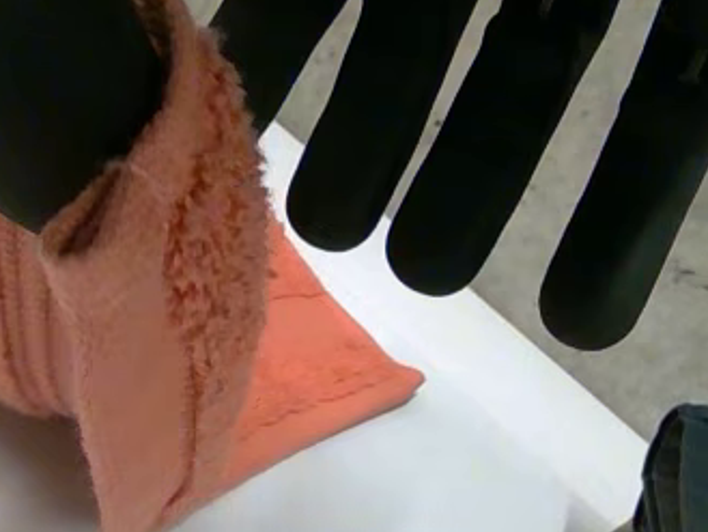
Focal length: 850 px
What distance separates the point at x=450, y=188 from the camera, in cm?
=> Roughly 13.5 cm.
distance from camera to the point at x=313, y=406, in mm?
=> Roughly 352 mm.
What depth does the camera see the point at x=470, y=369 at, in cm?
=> Roughly 50.4 cm.
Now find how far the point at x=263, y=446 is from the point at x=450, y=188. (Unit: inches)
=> Roughly 7.8 in.
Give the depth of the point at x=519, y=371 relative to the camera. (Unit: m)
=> Roughly 0.559 m.
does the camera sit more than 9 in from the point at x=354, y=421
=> Yes.
